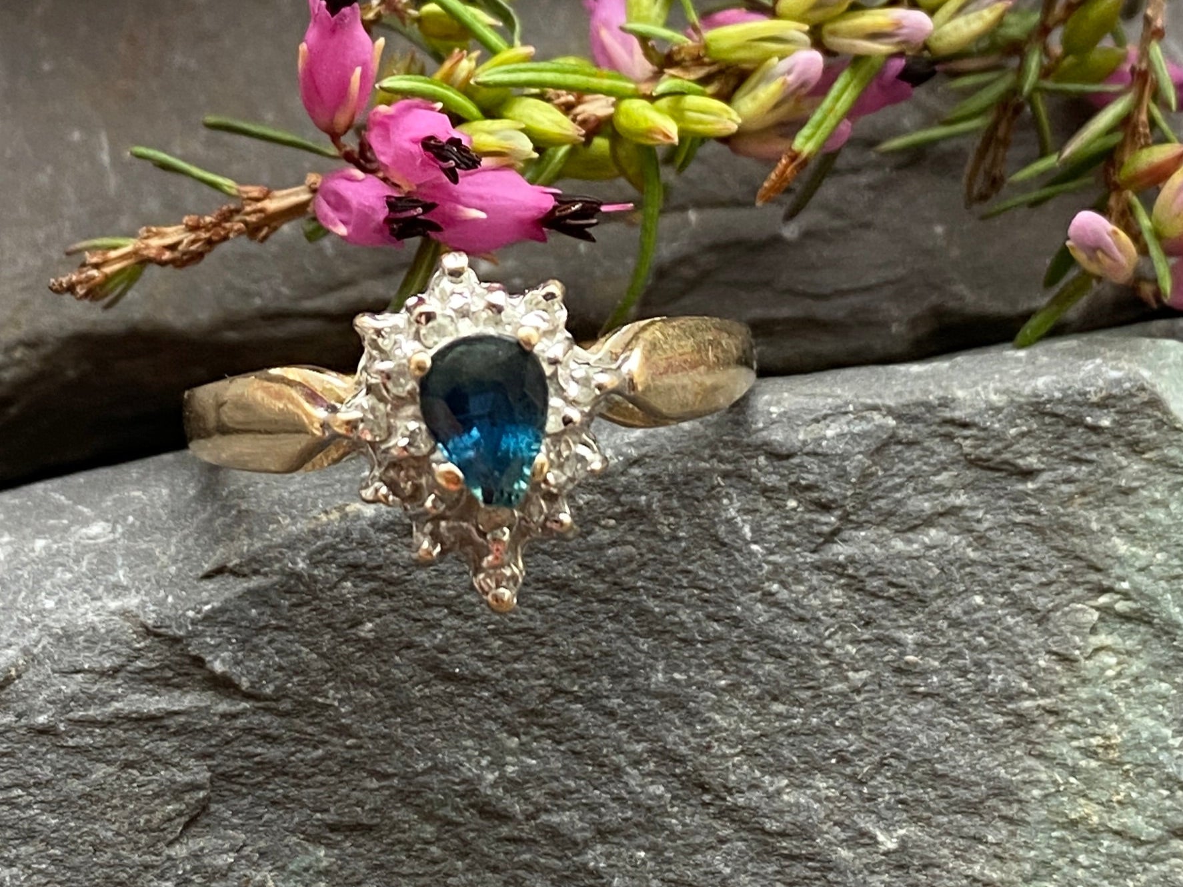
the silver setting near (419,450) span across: 1.0cm
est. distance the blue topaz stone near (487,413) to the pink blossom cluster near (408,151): 1.0cm
